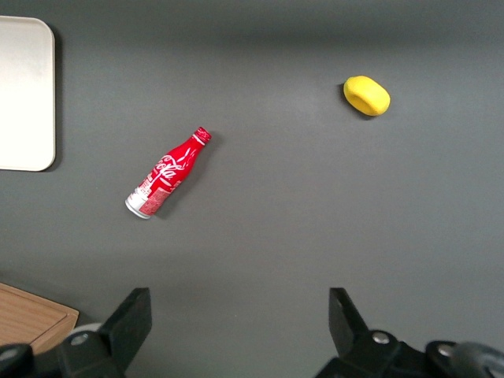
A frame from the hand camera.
Question: Before I go further, how long is the red bottle located at [174, 167]?
Answer: Approximately 7.4 inches.

Question: Please work out how wide the red bottle located at [174, 167] is.
Answer: Roughly 2.0 inches.

